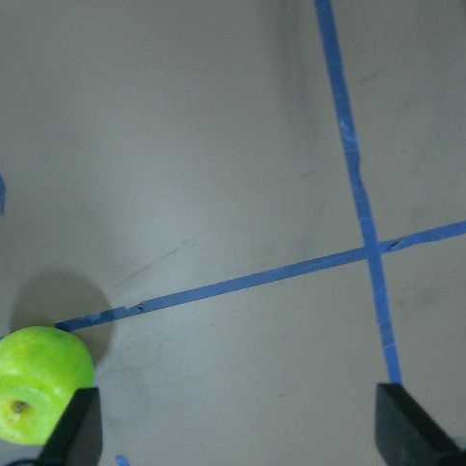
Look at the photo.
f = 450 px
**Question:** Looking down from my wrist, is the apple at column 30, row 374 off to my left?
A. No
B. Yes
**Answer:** B

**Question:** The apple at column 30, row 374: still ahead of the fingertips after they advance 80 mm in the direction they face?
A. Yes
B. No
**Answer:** A

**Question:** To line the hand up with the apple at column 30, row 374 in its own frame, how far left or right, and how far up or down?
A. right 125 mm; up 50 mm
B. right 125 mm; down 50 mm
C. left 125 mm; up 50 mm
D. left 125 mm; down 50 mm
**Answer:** D

